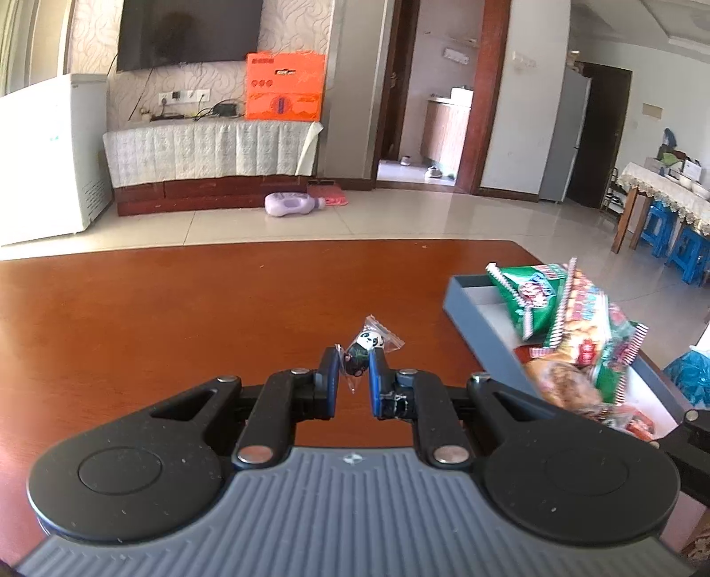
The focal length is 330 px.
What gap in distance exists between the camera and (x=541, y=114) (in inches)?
97.51

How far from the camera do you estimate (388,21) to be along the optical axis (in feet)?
5.648

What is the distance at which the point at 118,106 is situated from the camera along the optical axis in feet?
5.003

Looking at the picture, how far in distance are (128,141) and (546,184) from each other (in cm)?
363.3

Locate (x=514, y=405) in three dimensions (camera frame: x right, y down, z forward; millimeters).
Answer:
(44, 35, 79)

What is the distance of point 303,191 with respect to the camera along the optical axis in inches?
73.54

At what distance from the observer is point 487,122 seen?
238.4 centimetres

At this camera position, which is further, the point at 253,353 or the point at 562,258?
the point at 562,258

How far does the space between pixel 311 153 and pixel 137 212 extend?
3.561 feet

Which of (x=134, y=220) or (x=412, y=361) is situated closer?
(x=412, y=361)

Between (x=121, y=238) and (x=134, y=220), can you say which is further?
(x=134, y=220)

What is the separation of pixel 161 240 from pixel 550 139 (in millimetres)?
3366

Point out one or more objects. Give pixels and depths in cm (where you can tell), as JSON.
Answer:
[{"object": "white freezer", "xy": [49, 156]}, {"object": "small panda candy", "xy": [366, 344]}, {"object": "brown table", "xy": [178, 320], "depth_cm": 29.7}, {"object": "purple bottle", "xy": [291, 205], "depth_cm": 171.7}, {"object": "orange box", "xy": [284, 87], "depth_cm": 149.0}, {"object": "grey box", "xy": [477, 331], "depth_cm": 30.1}]

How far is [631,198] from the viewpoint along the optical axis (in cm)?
186.0

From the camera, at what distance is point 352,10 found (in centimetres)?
162.8

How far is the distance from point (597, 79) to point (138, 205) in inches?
217.41

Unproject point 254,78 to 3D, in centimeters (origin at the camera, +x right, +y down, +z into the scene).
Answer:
(-52.4, -103.6, 142.6)

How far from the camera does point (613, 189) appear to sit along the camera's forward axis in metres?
3.303
